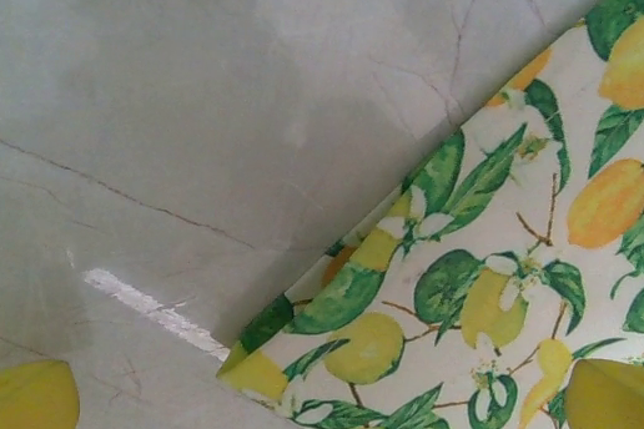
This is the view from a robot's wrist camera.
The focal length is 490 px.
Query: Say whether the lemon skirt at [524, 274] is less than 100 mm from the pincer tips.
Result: yep
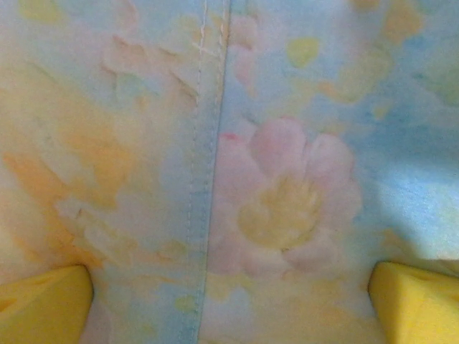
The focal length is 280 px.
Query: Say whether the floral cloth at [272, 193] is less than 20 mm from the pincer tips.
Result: nope
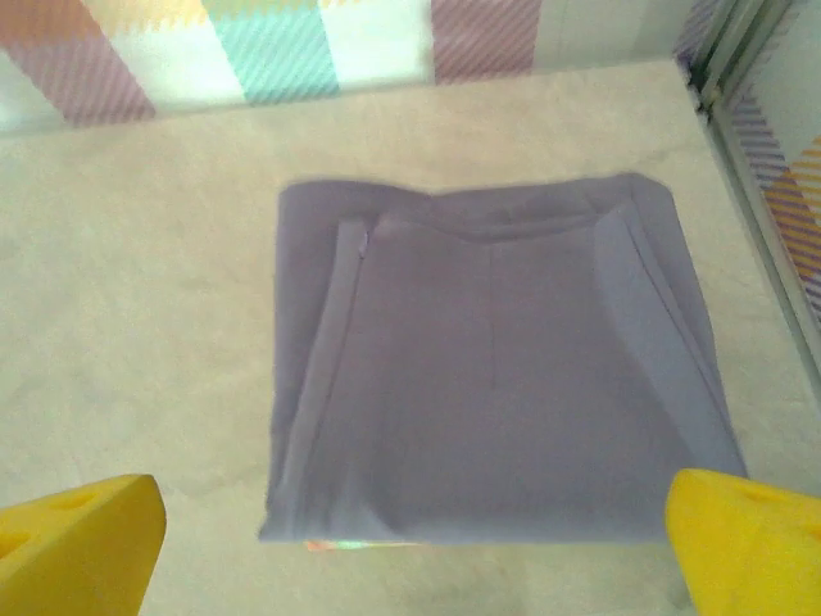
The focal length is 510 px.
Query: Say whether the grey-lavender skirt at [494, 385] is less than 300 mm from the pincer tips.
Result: yep
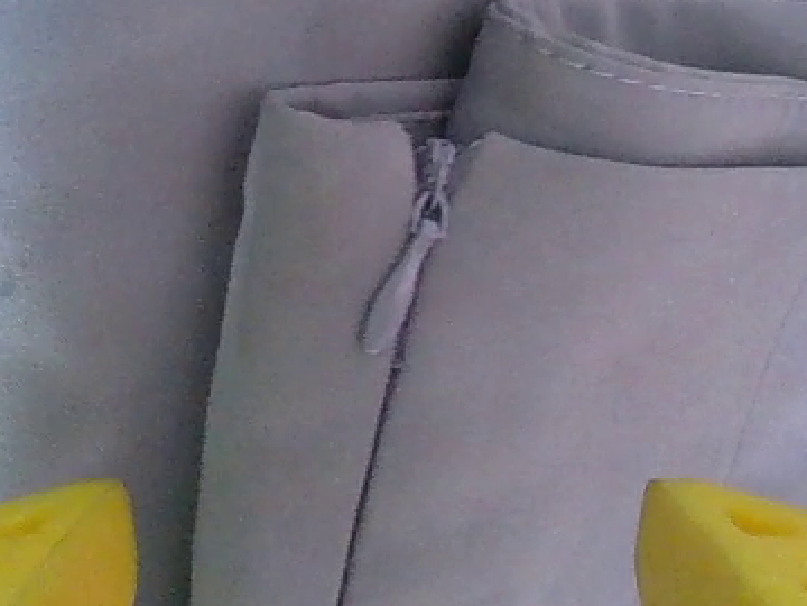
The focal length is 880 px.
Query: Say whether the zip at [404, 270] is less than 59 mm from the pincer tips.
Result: yep
